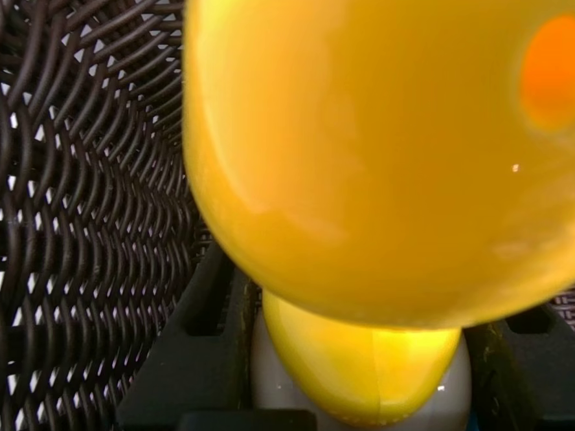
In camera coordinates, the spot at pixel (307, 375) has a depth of 8.3 centimeters.
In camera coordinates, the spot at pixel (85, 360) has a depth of 12.3 centimeters.
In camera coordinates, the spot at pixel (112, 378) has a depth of 13.3 centimeters.
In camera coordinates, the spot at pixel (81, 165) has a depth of 13.0 centimeters.
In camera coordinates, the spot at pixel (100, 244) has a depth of 13.5 centimeters.
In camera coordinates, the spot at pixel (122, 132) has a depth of 14.9 centimeters.
